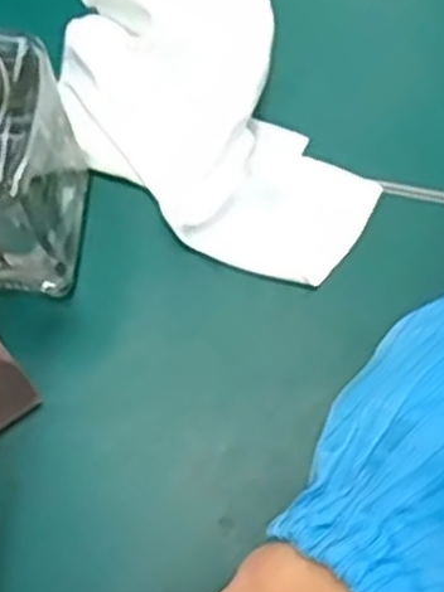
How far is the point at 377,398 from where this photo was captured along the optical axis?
270 millimetres

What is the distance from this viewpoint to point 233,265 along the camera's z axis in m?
0.330

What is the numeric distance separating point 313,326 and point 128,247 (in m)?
0.072

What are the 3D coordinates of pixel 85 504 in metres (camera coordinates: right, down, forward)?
(-0.047, 0.072, 0.307)

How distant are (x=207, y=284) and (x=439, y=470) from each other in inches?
4.65

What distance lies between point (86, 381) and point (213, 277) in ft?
0.191

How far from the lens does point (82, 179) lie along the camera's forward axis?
34.1cm

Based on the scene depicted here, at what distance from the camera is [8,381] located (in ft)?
1.025

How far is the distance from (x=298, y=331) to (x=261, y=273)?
25 mm

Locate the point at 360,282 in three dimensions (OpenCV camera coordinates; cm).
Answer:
(5.0, -0.4, 32.8)

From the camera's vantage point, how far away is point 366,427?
0.867ft

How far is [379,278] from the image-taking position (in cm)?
32.9

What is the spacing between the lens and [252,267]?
329 millimetres

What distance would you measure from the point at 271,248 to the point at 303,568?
0.128 metres

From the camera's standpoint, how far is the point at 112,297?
327 millimetres

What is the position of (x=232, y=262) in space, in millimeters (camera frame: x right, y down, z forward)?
(4, -11, 330)

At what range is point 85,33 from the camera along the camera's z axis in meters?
0.338

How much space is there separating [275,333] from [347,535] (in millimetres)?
98
